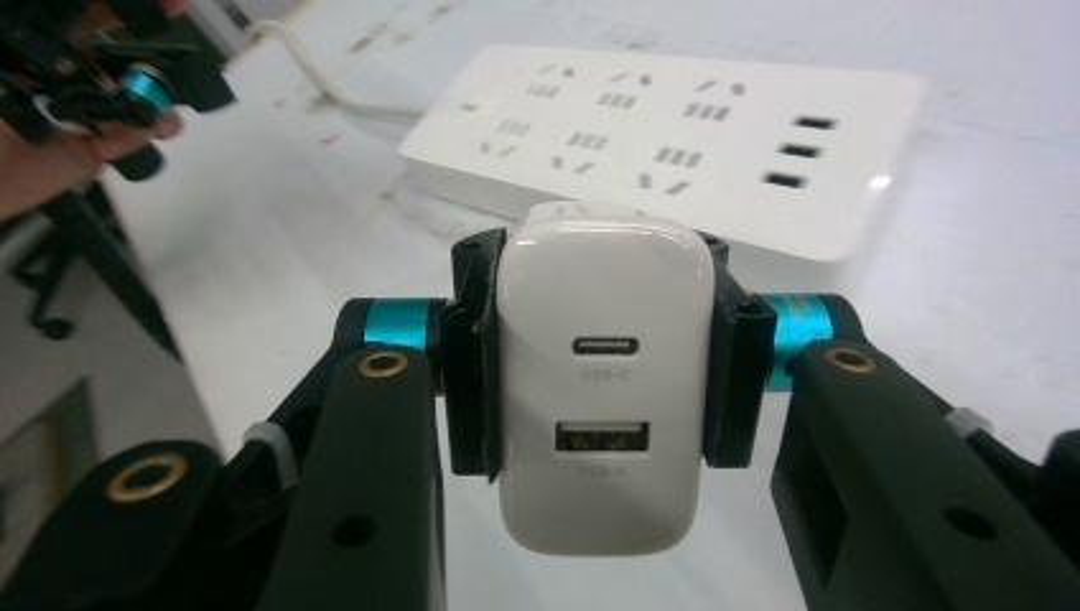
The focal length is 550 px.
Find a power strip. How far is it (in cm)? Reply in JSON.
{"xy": [745, 148], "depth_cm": 19.9}
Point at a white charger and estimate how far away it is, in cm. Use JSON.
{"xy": [604, 268], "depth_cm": 8.9}
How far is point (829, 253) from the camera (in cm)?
16.7
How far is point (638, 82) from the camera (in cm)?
24.1
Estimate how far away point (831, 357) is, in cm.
7.7
